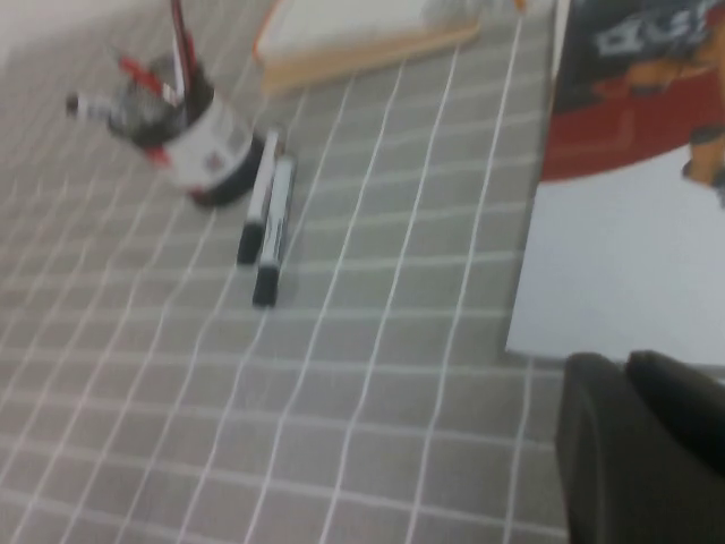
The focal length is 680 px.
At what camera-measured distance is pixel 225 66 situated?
657mm

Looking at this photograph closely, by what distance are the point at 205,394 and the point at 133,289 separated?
0.440 feet

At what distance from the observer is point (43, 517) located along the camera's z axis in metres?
0.43

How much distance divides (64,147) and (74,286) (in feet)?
0.78

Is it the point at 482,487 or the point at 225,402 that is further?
the point at 225,402

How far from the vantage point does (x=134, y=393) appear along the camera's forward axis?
17.78 inches

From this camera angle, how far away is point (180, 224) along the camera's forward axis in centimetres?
53.6

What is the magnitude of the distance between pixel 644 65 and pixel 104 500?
16.02 inches

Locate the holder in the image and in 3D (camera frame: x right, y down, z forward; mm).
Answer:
[211,145], at (-105, -99, 506)

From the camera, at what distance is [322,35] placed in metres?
0.57

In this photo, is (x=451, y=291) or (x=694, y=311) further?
(x=451, y=291)

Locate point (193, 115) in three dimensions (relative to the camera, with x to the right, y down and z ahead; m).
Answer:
(-0.114, -0.118, 0.491)

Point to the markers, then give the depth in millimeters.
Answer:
[275,220], 482 millimeters

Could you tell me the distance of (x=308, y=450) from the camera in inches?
14.48

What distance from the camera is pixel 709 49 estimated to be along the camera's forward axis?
0.38m

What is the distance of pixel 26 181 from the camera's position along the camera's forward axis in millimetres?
726

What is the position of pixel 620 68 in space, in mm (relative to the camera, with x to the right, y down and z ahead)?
(154, -122, 397)

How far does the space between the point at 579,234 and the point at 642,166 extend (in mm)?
49

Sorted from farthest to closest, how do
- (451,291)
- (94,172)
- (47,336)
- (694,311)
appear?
(94,172) → (47,336) → (451,291) → (694,311)
